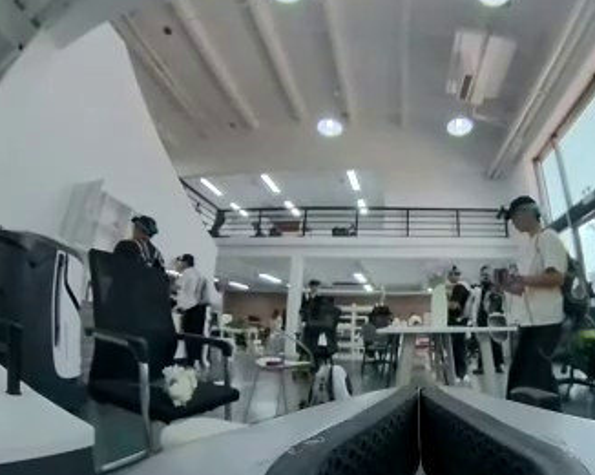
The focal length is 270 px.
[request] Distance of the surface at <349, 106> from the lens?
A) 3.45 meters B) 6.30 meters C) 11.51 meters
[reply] B) 6.30 meters
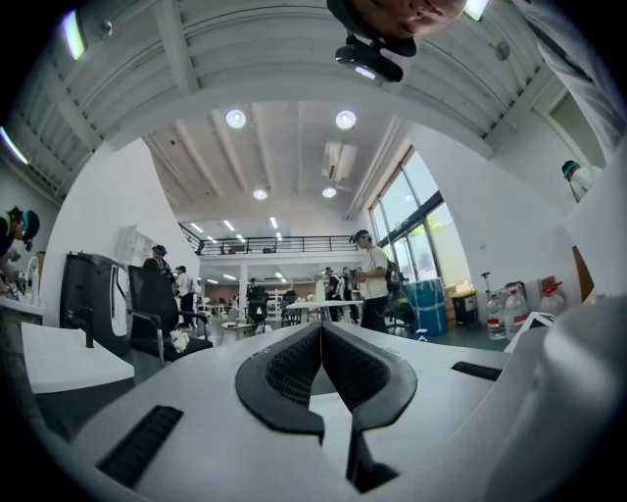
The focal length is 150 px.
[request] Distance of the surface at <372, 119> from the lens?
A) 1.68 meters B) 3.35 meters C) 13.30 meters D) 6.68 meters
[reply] B) 3.35 meters
